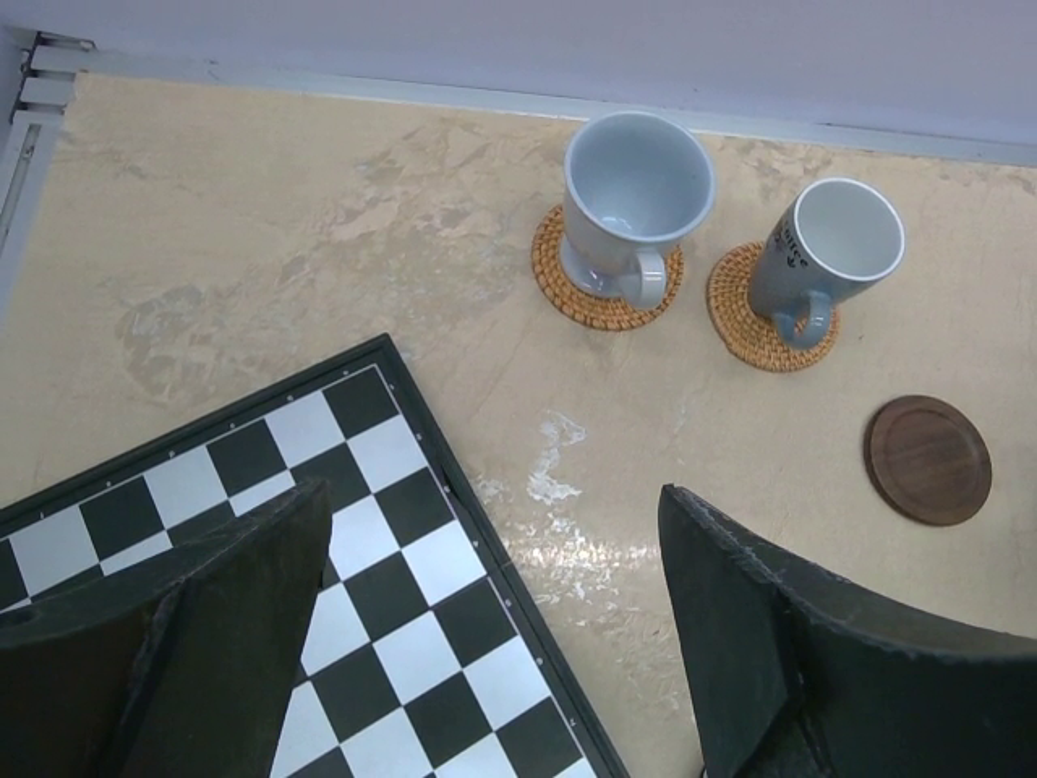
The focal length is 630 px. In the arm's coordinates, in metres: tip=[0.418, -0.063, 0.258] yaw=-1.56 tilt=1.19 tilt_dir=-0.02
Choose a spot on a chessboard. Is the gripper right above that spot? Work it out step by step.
Chessboard: at (433, 671)
Going straight down, the gripper lands at: (474, 570)
Gap right in the picture: about -0.021 m
Gap up in the picture: about -0.053 m
Picture right, in the arm's axes = (cos(yaw), sin(yaw)) = (cos(-1.56), sin(-1.56)) = (0.011, -1.000)
Picture up, in the arm's axes = (-sin(yaw), cos(yaw)) = (1.000, 0.011)
Move = gap right * picture right + gap up * picture up = -0.021 * (0.011, -1.000) + (-0.053) * (1.000, 0.011) = (-0.053, 0.020) m
Target = tip + move = (0.418, -0.063) + (-0.053, 0.020) = (0.365, -0.043) m
Distance to move = sqrt((-0.053)^2 + 0.020^2) = 0.057 m
Lined up (within 0.02 m)? 0.057 >= 0.02, so no
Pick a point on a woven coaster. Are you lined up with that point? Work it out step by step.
Woven coaster: at (595, 312)
Going straight down, the gripper lands at: (474, 570)
Gap right in the picture: about 0.077 m
Gap up in the picture: about 0.171 m
Picture right, in the arm's axes = (cos(yaw), sin(yaw)) = (cos(-1.56), sin(-1.56)) = (0.011, -1.000)
Picture up, in the arm's axes = (-sin(yaw), cos(yaw)) = (1.000, 0.011)
Move = gap right * picture right + gap up * picture up = 0.077 * (0.011, -1.000) + 0.171 * (1.000, 0.011) = (0.172, -0.075) m
Target = tip + move = (0.418, -0.063) + (0.172, -0.075) = (0.590, -0.138) m
Distance to move = sqrt(0.172^2 + (-0.075)^2) = 0.188 m
Lined up (within 0.02 m)? 0.188 >= 0.02, so no
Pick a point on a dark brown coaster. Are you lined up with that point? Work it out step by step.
Dark brown coaster: at (927, 457)
Going straight down, the gripper lands at: (474, 570)
Gap right in the picture: about 0.304 m
Gap up in the picture: about 0.076 m
Picture right, in the arm's axes = (cos(yaw), sin(yaw)) = (cos(-1.56), sin(-1.56)) = (0.011, -1.000)
Picture up, in the arm's axes = (-sin(yaw), cos(yaw)) = (1.000, 0.011)
Move = gap right * picture right + gap up * picture up = 0.304 * (0.011, -1.000) + 0.076 * (1.000, 0.011) = (0.079, -0.303) m
Target = tip + move = (0.418, -0.063) + (0.079, -0.303) = (0.497, -0.366) m
Distance to move = sqrt(0.079^2 + (-0.303)^2) = 0.313 m
Lined up (within 0.02 m)? 0.313 >= 0.02, so no
